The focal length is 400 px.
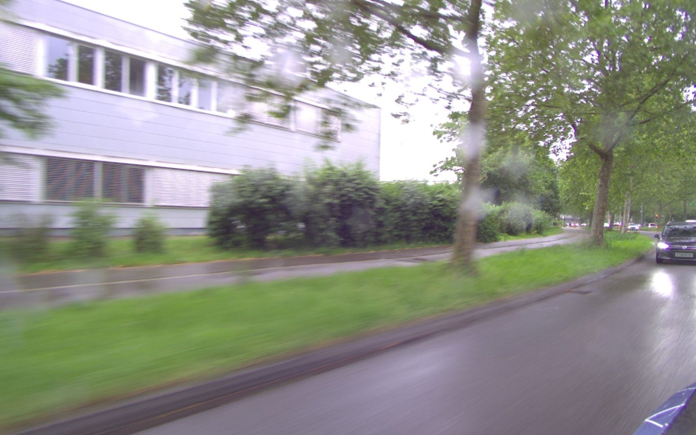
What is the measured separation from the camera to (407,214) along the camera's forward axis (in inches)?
764

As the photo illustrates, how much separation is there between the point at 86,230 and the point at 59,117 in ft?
29.7

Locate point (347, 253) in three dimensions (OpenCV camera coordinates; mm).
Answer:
(-43, 1329, 15657)

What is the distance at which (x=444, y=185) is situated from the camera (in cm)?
2347

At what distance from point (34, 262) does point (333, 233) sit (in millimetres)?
9969

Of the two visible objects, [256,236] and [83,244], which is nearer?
[83,244]

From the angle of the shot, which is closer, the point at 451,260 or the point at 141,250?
the point at 451,260

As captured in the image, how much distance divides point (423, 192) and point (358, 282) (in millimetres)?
13134

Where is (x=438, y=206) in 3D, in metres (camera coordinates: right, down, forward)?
(4.69, -0.55, 21.17)

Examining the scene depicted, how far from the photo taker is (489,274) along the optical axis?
31.9 ft

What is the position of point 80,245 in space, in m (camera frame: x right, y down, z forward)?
(-6.98, 0.70, 10.26)

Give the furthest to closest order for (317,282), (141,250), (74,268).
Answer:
(141,250), (74,268), (317,282)

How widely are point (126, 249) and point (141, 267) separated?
1.44 metres

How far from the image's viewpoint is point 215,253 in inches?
495

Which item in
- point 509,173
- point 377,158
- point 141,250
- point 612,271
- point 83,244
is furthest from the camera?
point 509,173

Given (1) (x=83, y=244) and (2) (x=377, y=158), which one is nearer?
(1) (x=83, y=244)

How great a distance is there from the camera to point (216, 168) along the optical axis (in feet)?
69.7

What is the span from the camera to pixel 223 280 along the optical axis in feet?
29.1

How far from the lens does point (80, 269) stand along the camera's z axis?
954 cm

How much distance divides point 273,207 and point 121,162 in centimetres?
892

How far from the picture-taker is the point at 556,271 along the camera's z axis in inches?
426

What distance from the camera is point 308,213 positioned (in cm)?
1603

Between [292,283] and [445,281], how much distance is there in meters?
3.17
